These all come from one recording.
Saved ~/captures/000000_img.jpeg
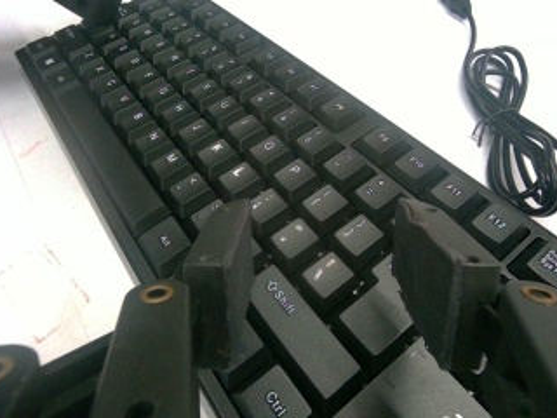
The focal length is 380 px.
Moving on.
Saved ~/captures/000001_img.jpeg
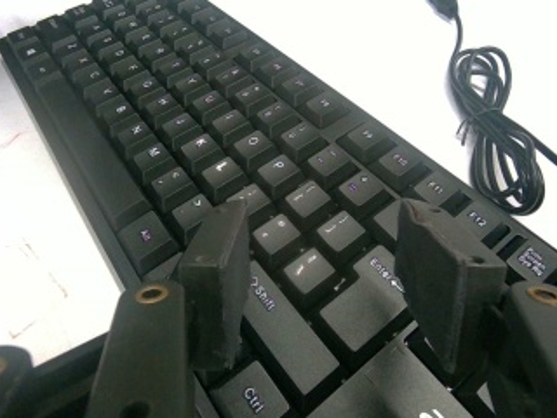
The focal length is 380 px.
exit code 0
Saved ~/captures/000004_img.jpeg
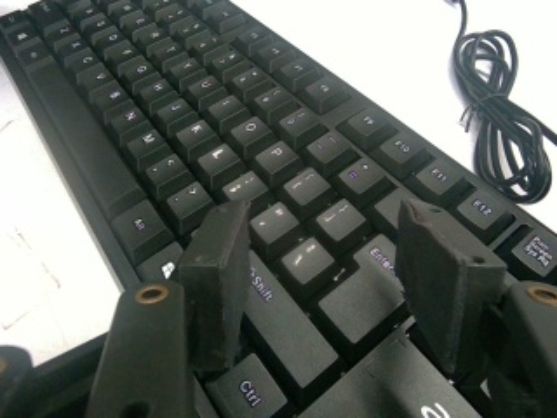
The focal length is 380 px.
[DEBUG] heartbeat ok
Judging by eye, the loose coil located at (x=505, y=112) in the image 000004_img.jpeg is 17 centimetres from the camera.
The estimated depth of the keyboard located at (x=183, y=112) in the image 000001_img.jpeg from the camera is 18 centimetres.
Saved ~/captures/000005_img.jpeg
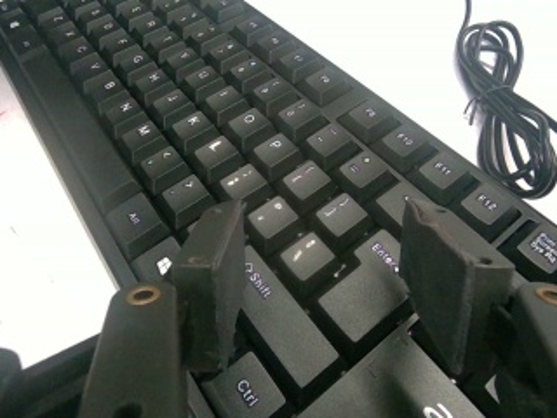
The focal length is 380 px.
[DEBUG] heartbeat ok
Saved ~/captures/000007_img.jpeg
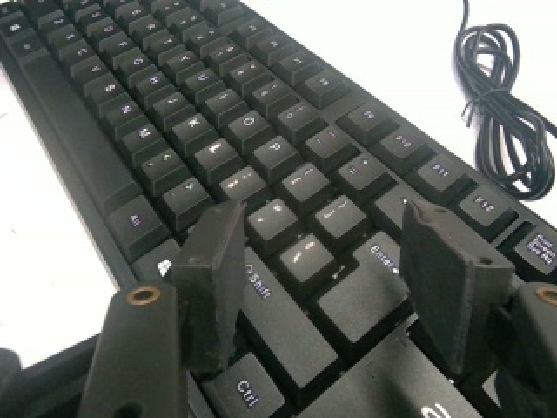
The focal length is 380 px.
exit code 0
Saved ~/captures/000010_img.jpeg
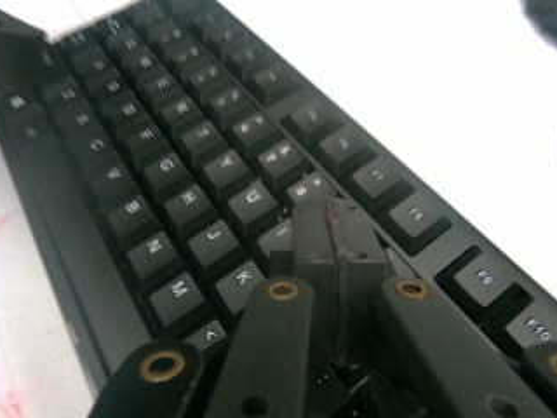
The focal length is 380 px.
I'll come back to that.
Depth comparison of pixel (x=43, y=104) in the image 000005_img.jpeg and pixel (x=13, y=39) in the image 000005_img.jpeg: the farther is pixel (x=13, y=39) in the image 000005_img.jpeg.
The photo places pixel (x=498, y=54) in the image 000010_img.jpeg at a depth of 19 centimetres.
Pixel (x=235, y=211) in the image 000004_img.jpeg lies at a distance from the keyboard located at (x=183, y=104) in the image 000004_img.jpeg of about 10 centimetres.
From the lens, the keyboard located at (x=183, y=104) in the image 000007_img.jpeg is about 17 centimetres away.
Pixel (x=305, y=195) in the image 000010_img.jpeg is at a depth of 13 centimetres.
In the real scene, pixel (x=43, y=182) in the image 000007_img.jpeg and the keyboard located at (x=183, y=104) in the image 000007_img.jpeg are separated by 7 centimetres, point to point.
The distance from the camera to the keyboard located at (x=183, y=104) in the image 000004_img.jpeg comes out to 17 centimetres.
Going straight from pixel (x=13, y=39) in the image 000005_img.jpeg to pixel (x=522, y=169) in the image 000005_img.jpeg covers 26 centimetres.
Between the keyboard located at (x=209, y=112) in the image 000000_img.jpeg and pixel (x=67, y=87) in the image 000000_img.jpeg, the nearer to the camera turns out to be the keyboard located at (x=209, y=112) in the image 000000_img.jpeg.
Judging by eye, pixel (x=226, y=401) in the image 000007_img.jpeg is 10 centimetres from the camera.
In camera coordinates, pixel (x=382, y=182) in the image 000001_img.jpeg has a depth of 15 centimetres.
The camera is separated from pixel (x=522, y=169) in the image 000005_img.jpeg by 14 centimetres.
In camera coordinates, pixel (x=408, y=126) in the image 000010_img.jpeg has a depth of 17 centimetres.
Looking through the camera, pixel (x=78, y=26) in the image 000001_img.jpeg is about 24 centimetres away.
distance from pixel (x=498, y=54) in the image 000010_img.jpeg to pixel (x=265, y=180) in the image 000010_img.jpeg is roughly 15 centimetres
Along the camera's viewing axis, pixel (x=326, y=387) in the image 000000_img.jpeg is 11 centimetres out.
